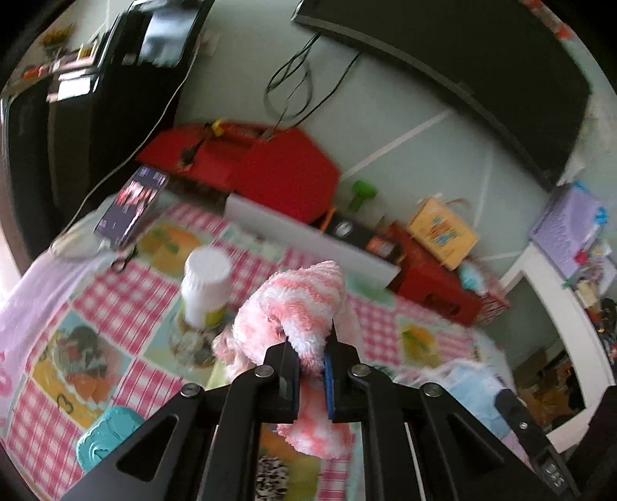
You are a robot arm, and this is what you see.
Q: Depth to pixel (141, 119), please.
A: 40.9 centimetres
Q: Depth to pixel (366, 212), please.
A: 75.5 centimetres
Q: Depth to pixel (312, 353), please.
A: 9.3 centimetres
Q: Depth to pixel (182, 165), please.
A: 46.7 centimetres
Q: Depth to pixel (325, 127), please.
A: 62.0 centimetres
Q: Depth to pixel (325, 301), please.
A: 12.0 centimetres
